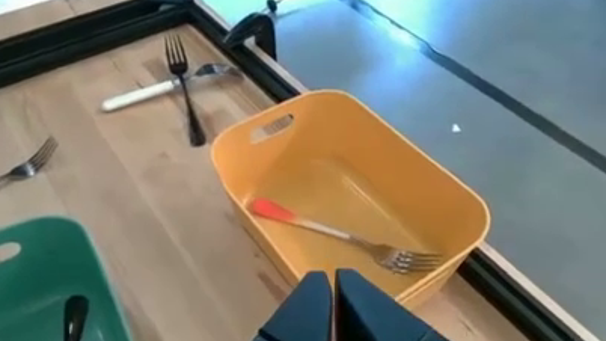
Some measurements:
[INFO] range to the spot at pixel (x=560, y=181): 172 centimeters
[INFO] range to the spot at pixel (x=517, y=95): 206 centimeters
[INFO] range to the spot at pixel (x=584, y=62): 223 centimeters
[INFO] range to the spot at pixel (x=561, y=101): 203 centimeters
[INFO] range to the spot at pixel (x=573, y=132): 191 centimeters
